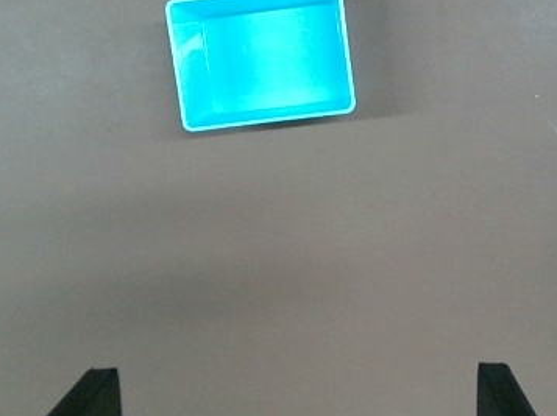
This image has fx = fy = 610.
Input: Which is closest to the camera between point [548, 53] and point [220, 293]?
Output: point [548, 53]
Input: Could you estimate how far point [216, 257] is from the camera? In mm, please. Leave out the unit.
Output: 597
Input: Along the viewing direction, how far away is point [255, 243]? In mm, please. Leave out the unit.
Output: 588
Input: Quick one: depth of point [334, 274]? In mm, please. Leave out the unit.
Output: 583
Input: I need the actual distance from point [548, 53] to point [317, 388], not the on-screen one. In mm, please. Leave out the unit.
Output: 387
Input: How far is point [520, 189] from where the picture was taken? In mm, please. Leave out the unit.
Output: 540
